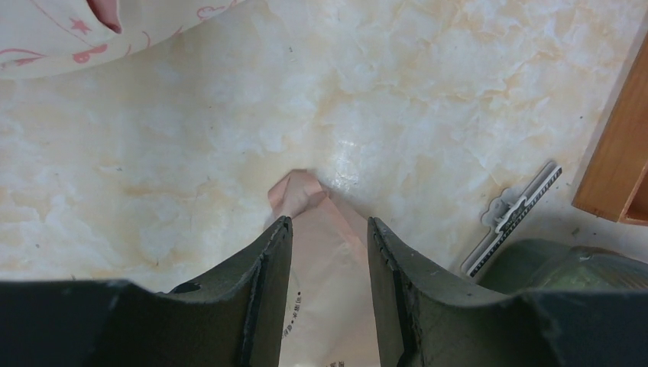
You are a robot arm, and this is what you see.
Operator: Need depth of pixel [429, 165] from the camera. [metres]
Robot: The camera is 0.299 m from pixel [429, 165].
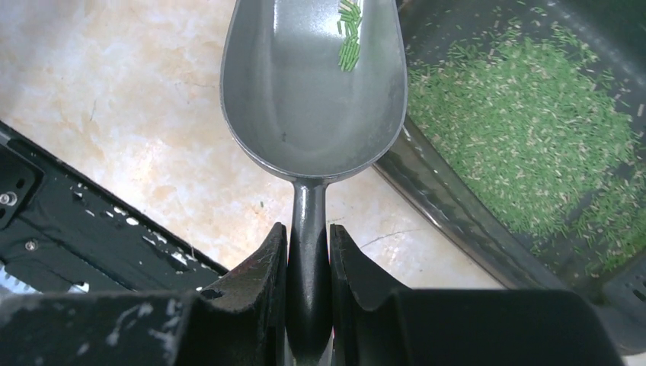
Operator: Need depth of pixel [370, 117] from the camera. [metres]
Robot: The camera is 0.145 m from pixel [370, 117].
